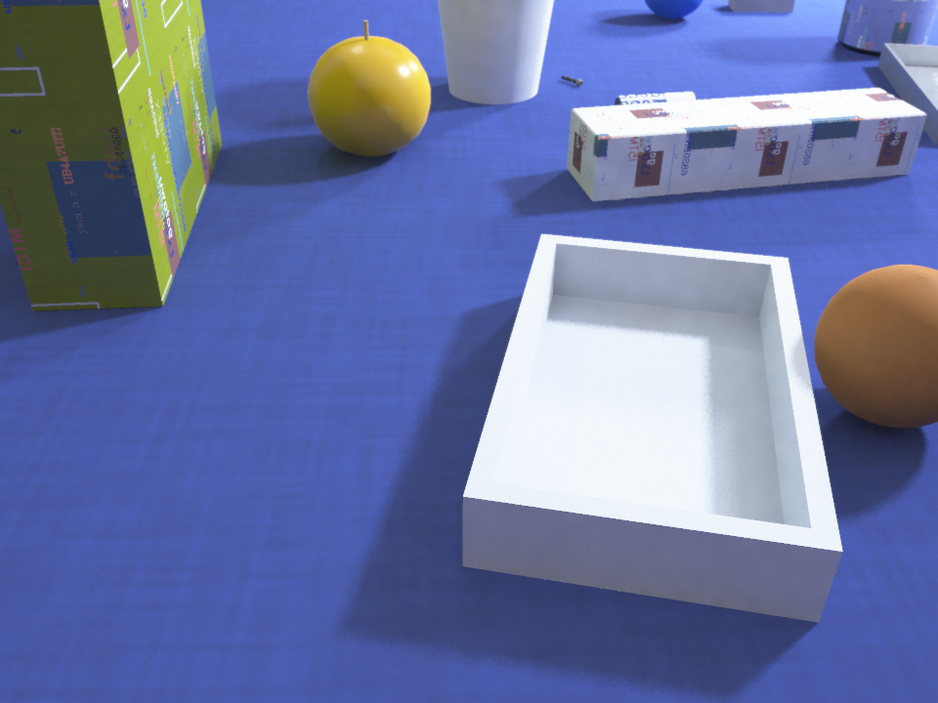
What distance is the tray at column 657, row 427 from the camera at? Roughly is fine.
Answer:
0.32m.
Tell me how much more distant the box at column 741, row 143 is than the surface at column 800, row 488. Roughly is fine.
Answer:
0.22m.
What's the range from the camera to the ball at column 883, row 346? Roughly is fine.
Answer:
0.30m.
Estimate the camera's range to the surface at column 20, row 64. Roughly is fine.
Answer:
0.33m.
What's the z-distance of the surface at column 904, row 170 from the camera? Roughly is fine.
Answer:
0.51m.
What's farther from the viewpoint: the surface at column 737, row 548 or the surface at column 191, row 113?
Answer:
The surface at column 191, row 113.
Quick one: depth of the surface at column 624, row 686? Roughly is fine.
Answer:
0.24m.
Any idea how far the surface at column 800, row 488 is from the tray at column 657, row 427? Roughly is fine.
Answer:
0.07m.
